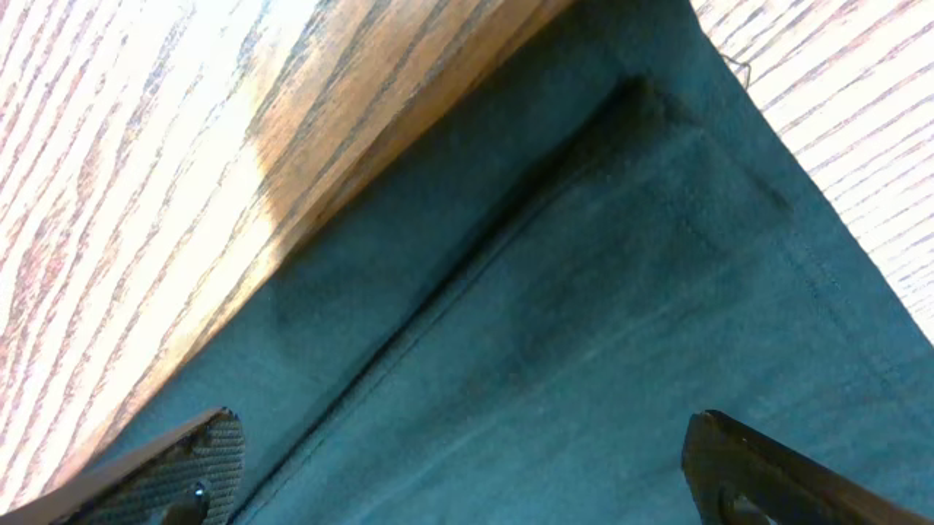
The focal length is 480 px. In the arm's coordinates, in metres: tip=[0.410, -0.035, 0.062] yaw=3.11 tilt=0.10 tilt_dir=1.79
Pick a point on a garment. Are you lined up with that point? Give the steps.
Garment: pixel (591, 276)
Going straight down, the gripper lands at: (458, 263)
Error right in the image ≈ 0.043 m
Error up in the image ≈ -0.006 m
Image right, in the arm's axes = (cos(yaw), sin(yaw)) = (cos(3.11), sin(3.11)) = (-1.000, 0.032)
Image up, in the arm's axes = (-sin(yaw), cos(yaw)) = (-0.032, -1.000)
Move = error right × image right + error up × image up = 0.043 × (-1.000, 0.032) + (-0.006) × (-0.032, -1.000) = (-0.043, 0.007) m
Goal = tip + move = (0.410, -0.035) + (-0.043, 0.007) = (0.367, -0.028) m
Length of the move = √((-0.043)² + 0.007²) = 0.044 m
Lined up (within 0.02 m)? 0.044 ≥ 0.02, so no
